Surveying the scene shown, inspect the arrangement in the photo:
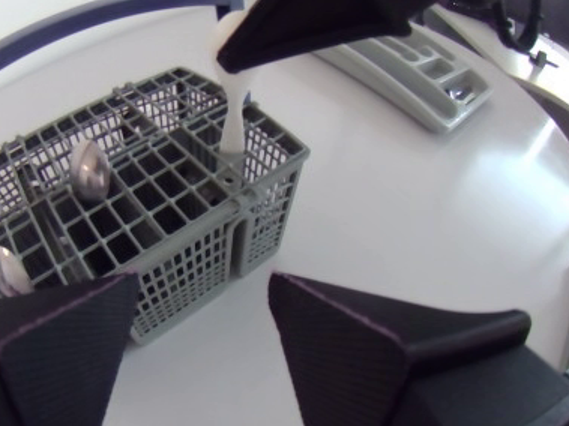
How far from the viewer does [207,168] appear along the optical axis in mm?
200

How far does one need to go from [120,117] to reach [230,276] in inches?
5.94

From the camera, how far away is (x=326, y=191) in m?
0.36

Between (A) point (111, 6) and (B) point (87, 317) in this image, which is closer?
(B) point (87, 317)

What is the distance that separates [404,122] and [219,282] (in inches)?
14.32

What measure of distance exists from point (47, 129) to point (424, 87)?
1.721 feet

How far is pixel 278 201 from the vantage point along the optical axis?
0.760ft

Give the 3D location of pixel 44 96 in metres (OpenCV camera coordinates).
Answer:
(-0.359, -0.180, 0.403)

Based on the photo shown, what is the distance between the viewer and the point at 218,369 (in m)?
0.23

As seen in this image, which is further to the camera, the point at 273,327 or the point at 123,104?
the point at 273,327

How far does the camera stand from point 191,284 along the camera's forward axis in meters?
0.22

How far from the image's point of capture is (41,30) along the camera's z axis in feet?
0.33

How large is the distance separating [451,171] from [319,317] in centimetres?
41.3

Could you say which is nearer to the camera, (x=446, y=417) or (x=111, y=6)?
(x=446, y=417)

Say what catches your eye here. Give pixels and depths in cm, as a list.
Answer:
- pale utensil handle (231, 117): 17.9 cm

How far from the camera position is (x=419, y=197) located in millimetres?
379

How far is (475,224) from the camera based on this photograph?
0.37 metres

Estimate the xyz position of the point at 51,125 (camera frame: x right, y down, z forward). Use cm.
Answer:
(-16.7, -6.4, 20.0)
